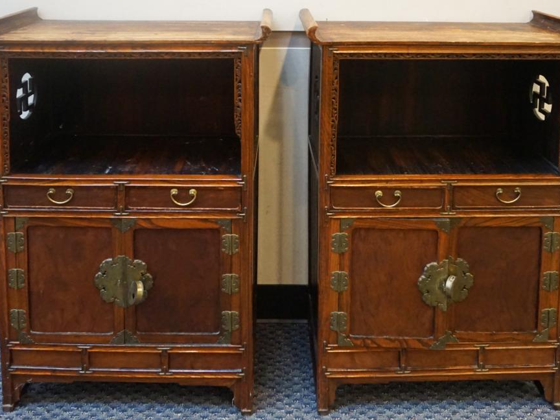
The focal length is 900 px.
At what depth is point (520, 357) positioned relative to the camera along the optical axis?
2.44m

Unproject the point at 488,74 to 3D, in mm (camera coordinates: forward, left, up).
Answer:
(2730, -633, 411)

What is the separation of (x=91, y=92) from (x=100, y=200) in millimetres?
570

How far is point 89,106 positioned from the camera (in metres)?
2.76

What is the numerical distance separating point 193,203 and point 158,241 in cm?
15

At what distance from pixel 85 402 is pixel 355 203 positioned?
94 centimetres

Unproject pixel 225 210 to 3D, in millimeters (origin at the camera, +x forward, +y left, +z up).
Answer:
(2310, 139, -1)

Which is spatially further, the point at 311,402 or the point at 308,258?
the point at 308,258

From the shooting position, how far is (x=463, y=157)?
8.21 feet

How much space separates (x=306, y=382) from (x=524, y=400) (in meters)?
0.62

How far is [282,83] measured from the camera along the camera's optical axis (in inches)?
110

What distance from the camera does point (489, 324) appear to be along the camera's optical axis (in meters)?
2.41

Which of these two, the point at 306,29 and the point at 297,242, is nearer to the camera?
the point at 306,29

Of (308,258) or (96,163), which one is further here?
(308,258)

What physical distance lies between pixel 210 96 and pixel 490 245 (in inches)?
37.8

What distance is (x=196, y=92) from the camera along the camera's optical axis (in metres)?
2.75

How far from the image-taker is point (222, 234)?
7.65 feet

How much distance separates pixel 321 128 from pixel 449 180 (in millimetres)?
354

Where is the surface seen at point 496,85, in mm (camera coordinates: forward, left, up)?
(2736, -660, 380)

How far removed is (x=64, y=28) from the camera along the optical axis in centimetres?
244

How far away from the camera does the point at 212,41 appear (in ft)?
7.13
